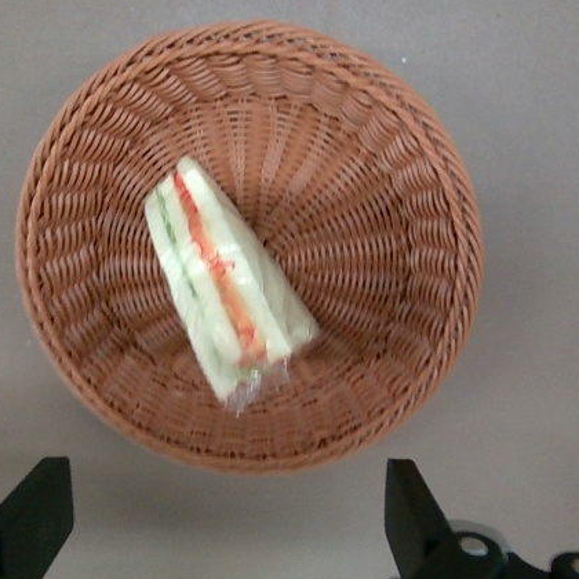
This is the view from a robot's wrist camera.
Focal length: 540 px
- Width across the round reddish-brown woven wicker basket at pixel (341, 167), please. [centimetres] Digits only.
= 28.7
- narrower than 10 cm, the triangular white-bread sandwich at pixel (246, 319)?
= yes
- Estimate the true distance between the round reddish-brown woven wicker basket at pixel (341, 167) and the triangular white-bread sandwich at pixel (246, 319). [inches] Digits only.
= 5.2
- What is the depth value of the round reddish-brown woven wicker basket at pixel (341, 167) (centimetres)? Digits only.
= 35.1
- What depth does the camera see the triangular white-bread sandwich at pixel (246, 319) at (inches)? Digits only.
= 11.1
